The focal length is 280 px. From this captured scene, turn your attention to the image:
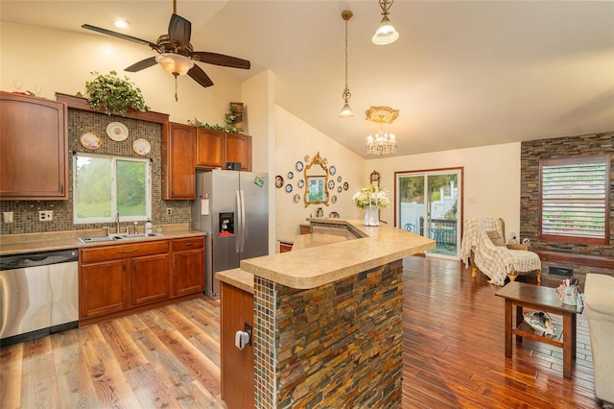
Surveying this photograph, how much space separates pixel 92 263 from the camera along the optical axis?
10.1ft

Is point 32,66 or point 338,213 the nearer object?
point 32,66

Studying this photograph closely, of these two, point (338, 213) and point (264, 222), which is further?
point (338, 213)

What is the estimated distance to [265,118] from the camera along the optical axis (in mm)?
4633

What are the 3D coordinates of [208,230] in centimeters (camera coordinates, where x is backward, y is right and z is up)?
(-402, -142, -38)

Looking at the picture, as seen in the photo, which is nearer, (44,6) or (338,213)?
(44,6)

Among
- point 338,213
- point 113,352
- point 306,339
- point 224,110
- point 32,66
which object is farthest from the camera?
point 338,213

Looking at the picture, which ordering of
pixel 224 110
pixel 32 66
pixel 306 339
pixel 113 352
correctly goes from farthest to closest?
pixel 224 110
pixel 32 66
pixel 113 352
pixel 306 339

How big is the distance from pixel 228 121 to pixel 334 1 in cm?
254

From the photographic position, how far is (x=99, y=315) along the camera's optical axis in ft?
10.4

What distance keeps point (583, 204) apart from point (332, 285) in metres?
5.83

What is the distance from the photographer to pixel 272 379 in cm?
119

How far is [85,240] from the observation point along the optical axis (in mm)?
3271

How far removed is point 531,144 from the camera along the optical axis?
528 centimetres

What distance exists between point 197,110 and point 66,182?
2.10 m

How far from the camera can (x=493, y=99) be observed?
4180mm

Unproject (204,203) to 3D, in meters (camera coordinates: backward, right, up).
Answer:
(-4.07, -1.49, 0.02)

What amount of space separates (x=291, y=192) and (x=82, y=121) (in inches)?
139

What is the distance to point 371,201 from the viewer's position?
287cm

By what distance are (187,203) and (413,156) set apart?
5226 mm

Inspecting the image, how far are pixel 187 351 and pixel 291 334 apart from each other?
188 centimetres

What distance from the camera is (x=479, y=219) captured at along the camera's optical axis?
5.31m

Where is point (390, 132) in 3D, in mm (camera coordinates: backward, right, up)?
(-5875, 1768, 1526)
